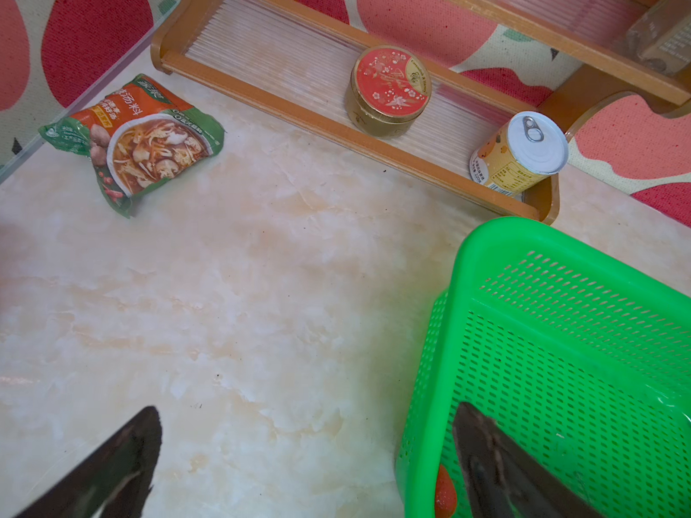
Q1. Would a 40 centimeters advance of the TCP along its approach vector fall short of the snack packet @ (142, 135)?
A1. No.

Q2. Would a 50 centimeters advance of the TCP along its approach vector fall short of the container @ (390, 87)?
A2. No.

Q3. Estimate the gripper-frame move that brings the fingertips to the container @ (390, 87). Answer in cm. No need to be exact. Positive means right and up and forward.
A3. (10, 10, 33)

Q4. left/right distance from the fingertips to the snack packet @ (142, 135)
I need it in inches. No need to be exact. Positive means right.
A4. -6

